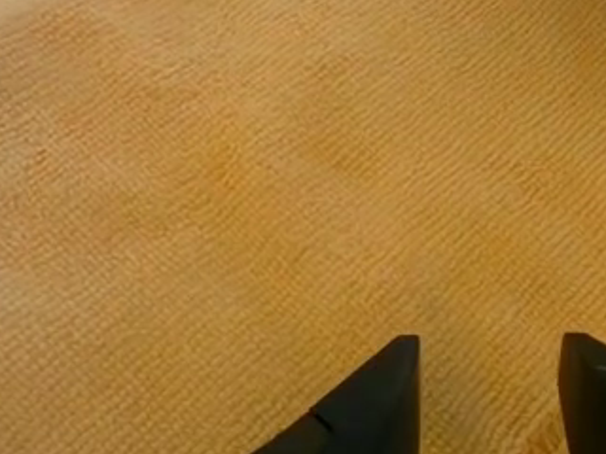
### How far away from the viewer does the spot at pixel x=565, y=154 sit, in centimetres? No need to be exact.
14 centimetres

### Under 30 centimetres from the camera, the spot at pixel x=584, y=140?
yep

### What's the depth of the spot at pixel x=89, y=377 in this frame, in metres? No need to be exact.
0.13 metres

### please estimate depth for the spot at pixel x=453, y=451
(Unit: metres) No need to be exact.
0.11 metres

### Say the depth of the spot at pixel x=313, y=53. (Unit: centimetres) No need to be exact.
15 centimetres

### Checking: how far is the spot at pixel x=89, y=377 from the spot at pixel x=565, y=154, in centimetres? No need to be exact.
11 centimetres

